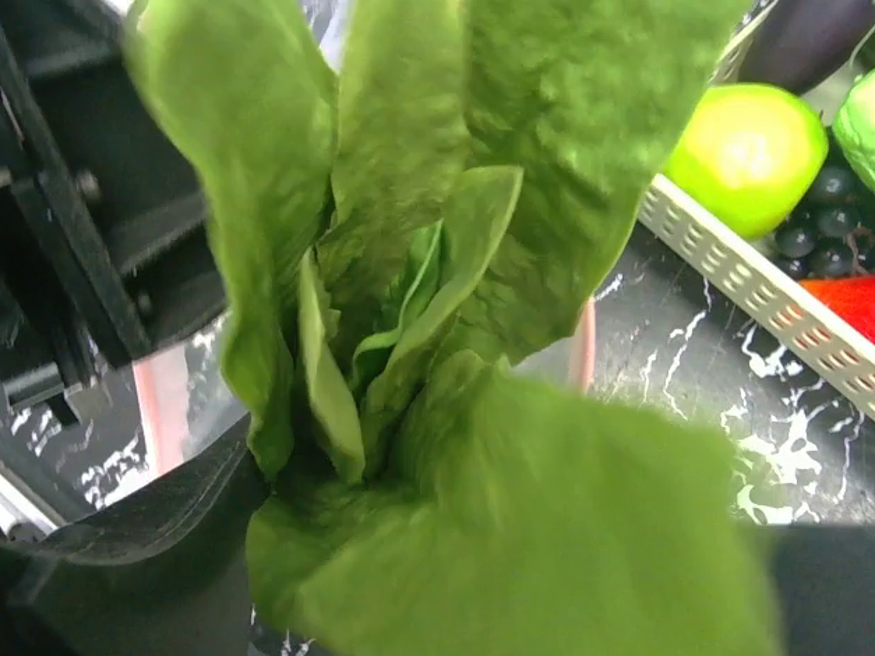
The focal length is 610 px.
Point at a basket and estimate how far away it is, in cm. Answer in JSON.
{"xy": [857, 369], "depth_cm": 27.7}
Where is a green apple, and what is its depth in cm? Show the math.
Position in the image: (751, 152)
Endpoints: (707, 208), (790, 94)
Apparent size = √((790 − 707)² + (208 − 94)²) = 141 px
Actual size ≈ 6.3 cm
Depth = focal length × actual size ÷ apparent size = 610 × 6.3 ÷ 141 = 27.3 cm
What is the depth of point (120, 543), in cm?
6.8
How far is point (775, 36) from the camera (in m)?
0.302
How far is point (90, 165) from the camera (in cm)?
11.3
